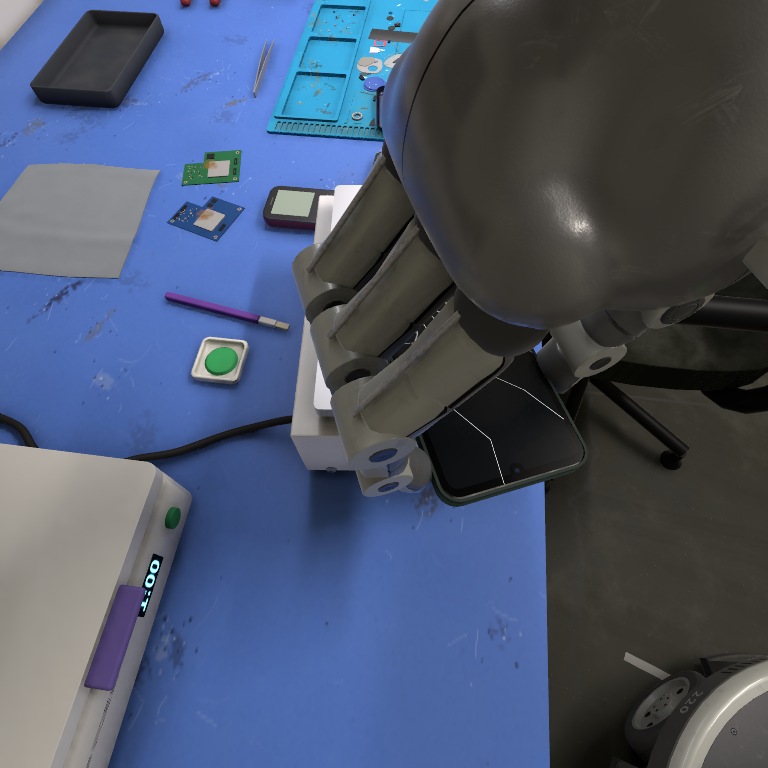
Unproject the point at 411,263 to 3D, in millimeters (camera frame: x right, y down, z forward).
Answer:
(8, -34, 140)

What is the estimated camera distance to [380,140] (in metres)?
0.55

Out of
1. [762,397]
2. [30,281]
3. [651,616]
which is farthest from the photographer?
[651,616]

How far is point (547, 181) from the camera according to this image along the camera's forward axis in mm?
95

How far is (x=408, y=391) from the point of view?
140 mm

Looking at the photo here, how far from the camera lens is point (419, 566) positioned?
13.30 inches

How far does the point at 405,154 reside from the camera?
0.367 ft

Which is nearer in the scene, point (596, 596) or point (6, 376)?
point (6, 376)

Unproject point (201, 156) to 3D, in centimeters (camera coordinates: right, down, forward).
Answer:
(-20.0, -24.9, 54.1)

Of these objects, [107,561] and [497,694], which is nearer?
[107,561]

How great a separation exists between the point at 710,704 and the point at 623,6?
937mm

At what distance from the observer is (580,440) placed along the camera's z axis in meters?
0.23

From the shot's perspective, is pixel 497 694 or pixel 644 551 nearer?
pixel 497 694

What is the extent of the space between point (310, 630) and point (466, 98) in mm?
319

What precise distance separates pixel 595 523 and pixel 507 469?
1.00 metres

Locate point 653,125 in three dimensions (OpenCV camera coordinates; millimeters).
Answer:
(48, -46, 87)

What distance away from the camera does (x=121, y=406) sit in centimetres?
39.9

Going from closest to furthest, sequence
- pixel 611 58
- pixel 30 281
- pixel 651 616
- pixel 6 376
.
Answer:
pixel 611 58
pixel 6 376
pixel 30 281
pixel 651 616

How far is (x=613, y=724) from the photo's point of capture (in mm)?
920

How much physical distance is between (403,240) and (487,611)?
0.27 meters

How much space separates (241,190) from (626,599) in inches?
41.13

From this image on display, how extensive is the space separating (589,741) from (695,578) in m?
0.39

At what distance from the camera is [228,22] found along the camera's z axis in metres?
0.67
